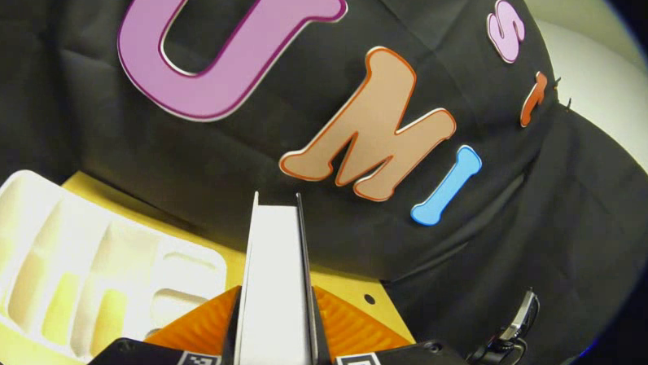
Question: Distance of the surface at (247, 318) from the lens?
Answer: Approximately 9.9 cm.

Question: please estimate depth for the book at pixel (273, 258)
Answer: Approximately 14.1 cm.

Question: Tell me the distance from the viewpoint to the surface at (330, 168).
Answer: Approximately 50.0 cm.

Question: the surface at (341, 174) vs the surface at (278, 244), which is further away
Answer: The surface at (341, 174).

